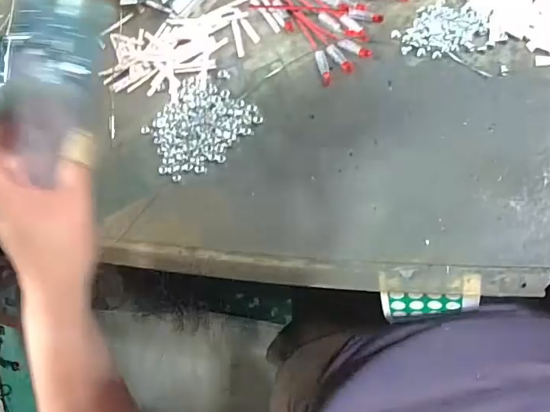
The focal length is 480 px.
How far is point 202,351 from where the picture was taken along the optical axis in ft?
3.838

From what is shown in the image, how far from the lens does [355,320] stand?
0.437 meters

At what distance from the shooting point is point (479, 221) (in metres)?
0.293

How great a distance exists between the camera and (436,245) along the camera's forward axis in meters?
0.299

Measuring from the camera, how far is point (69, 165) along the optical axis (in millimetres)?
278

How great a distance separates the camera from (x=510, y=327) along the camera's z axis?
340 millimetres

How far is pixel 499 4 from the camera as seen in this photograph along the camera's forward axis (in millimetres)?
298

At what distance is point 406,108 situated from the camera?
0.319 meters

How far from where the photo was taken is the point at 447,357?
1.063 feet
